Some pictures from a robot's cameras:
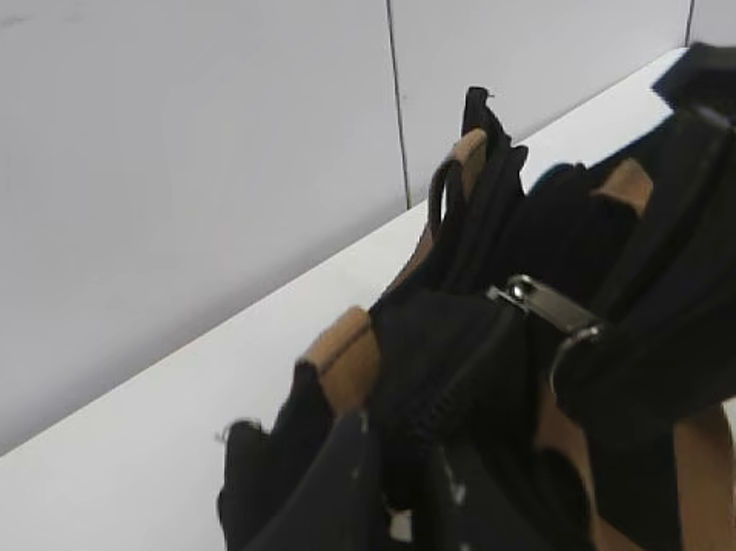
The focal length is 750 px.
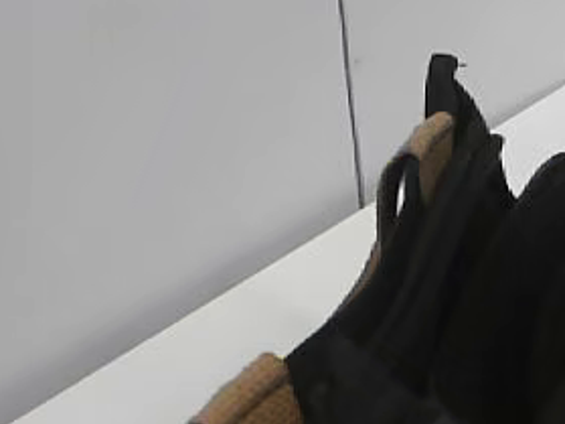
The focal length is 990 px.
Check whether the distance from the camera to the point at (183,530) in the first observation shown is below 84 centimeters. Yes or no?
Yes.
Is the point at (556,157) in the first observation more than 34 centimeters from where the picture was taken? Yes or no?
Yes.
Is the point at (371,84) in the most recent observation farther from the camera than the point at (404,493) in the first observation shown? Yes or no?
Yes.
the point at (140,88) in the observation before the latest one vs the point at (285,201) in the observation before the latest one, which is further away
The point at (285,201) in the observation before the latest one.
